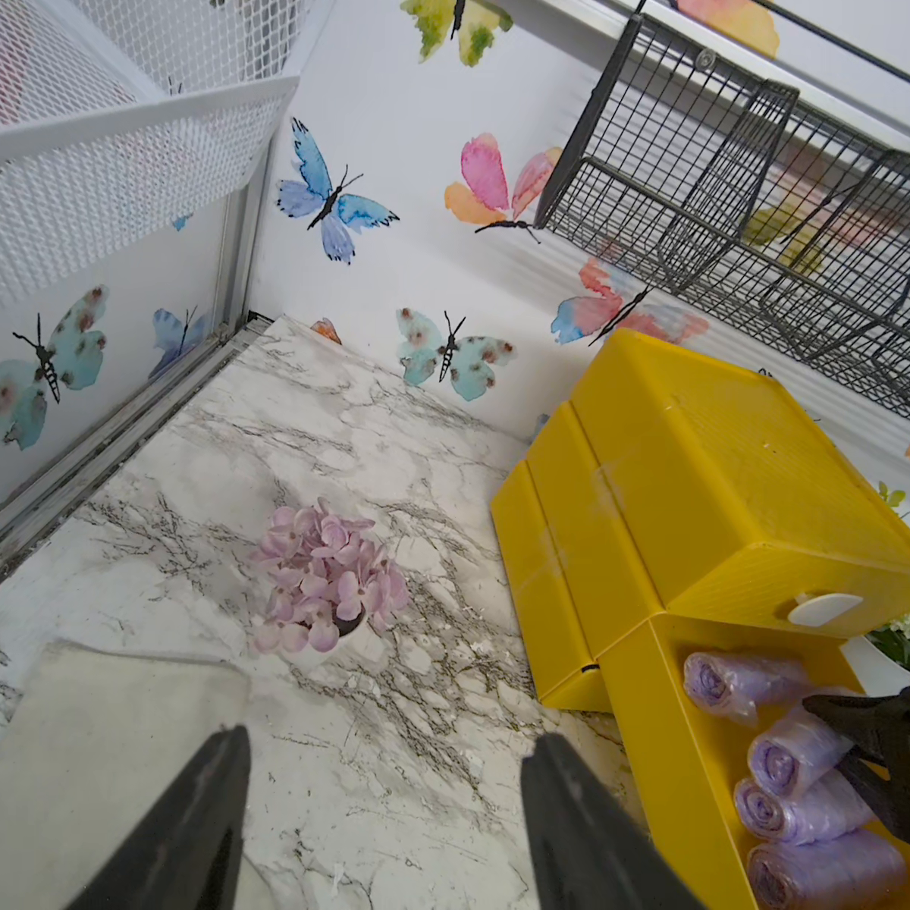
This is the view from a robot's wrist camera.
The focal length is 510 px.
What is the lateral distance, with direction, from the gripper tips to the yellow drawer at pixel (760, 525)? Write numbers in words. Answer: right two hundred ten millimetres
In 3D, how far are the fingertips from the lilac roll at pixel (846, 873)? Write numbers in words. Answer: three hundred eighty millimetres
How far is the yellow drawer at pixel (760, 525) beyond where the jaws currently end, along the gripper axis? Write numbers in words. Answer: one hundred seventy-five millimetres
